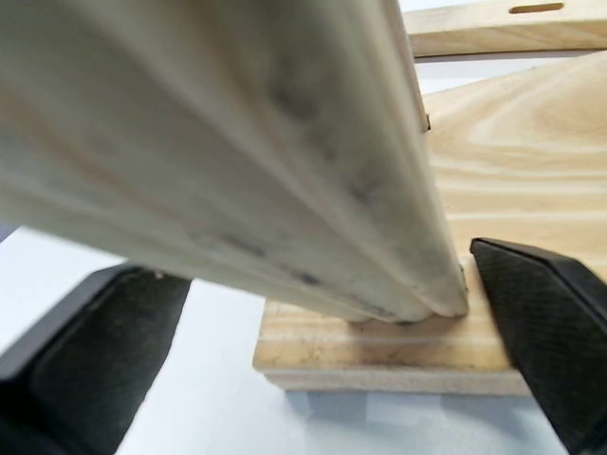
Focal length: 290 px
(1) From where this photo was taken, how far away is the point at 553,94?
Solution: approx. 5.4 inches
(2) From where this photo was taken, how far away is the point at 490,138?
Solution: approx. 5.1 inches
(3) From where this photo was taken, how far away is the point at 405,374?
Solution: approx. 3.3 inches
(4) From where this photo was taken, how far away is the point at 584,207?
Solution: approx. 3.9 inches
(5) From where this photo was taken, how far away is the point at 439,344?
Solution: approx. 3.3 inches
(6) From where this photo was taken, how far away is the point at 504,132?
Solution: approx. 5.1 inches
